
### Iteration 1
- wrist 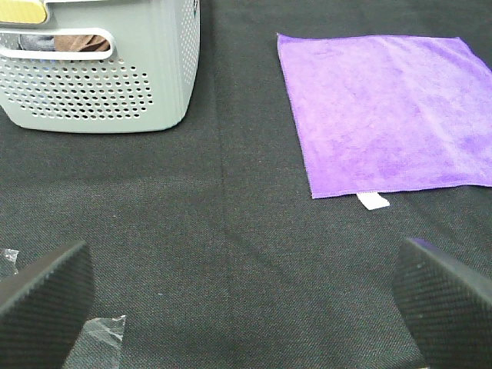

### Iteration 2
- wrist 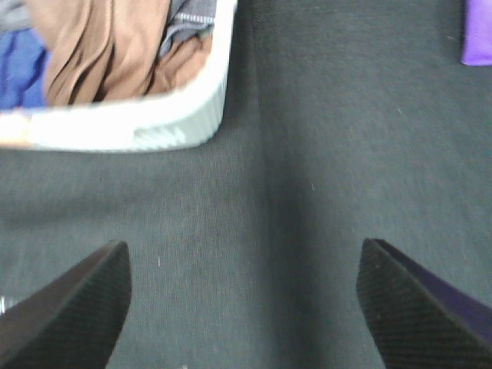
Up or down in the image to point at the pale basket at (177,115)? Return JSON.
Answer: {"estimate": "up"}
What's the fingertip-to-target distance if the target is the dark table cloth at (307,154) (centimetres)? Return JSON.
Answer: {"estimate_cm": 30.6}
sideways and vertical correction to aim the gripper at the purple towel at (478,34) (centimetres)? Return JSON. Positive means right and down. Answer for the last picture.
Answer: {"right_cm": 25.5, "down_cm": -6.0}
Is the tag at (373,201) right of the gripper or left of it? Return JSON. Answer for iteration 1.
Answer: {"estimate": "right"}
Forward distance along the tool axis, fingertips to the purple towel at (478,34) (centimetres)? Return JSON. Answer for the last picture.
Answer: {"estimate_cm": 32.8}
